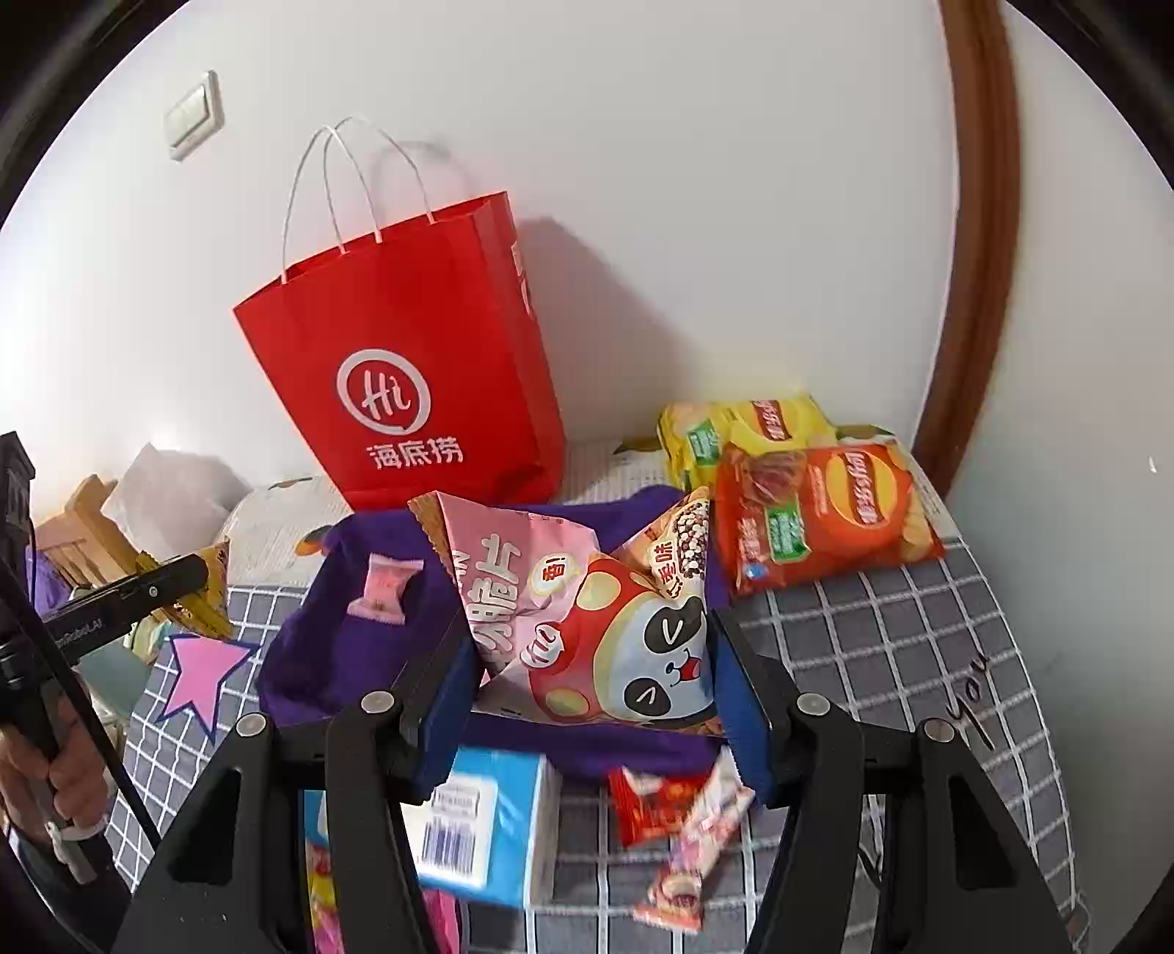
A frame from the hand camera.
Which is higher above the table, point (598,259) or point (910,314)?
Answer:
point (598,259)
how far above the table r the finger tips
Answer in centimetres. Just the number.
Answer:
17.5
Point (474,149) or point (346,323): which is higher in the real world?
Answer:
point (474,149)
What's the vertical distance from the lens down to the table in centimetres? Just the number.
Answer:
29.0
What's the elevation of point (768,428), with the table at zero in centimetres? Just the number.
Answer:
5.3
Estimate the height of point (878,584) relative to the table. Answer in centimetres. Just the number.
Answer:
0.0
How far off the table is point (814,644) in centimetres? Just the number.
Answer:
0.0
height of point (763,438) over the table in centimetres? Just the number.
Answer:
5.0
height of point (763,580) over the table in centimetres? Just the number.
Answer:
2.1
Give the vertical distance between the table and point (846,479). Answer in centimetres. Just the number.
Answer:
6.4
